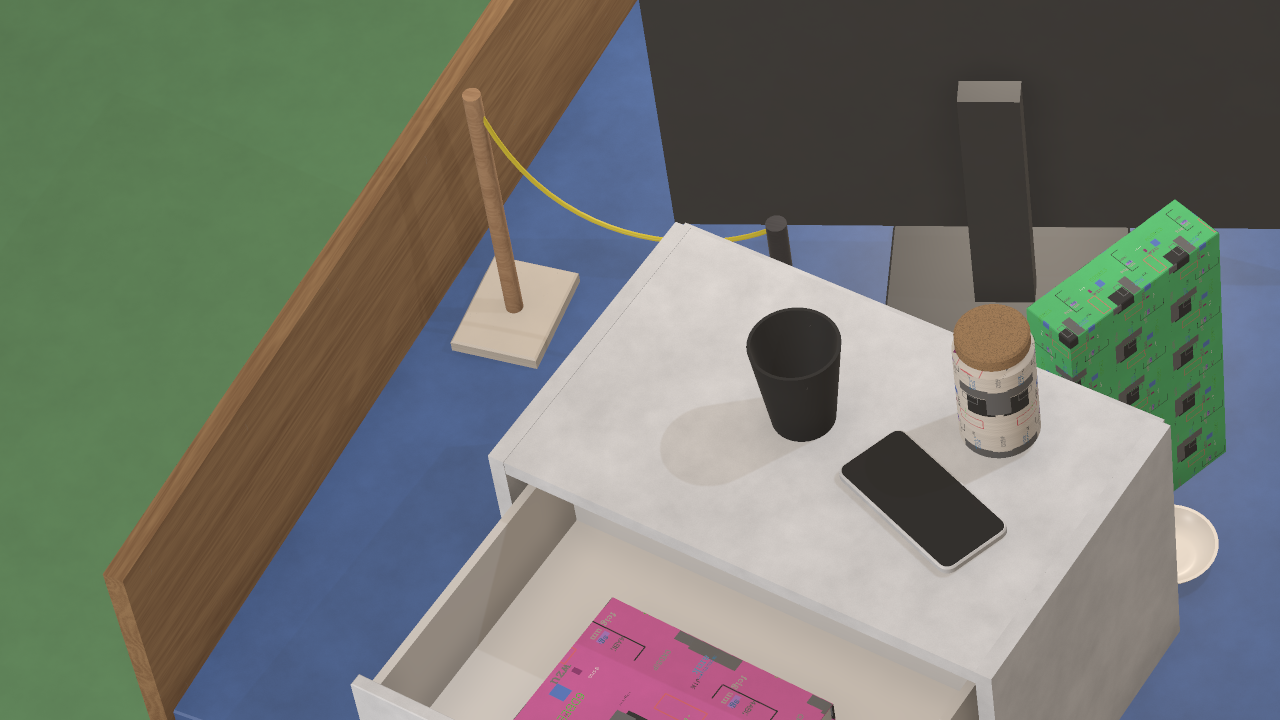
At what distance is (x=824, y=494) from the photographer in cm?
395.0

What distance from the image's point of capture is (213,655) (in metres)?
4.27

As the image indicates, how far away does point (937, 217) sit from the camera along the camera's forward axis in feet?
14.36

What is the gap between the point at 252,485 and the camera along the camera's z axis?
4254 mm

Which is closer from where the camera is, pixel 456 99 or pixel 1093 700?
pixel 1093 700

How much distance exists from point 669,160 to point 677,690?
0.60 metres

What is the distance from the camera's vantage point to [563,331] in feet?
14.66

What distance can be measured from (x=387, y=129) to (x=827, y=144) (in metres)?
1.27

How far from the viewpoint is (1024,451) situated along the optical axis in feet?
12.98

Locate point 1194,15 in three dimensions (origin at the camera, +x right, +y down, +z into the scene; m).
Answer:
(0.475, -0.295, 4.138)

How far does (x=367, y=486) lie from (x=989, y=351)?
0.75m

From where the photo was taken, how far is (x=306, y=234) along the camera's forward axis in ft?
17.76

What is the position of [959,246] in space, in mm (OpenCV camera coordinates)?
(296, -105, 4467)

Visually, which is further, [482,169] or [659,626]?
[482,169]

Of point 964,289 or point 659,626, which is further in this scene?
point 964,289

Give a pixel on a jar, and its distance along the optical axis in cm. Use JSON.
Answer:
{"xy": [996, 381], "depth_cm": 387.1}

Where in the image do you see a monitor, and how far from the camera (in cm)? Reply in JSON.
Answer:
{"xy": [969, 127], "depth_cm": 424.0}

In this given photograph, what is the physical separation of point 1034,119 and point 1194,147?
5.67 inches

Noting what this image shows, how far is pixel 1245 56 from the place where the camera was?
13.682ft
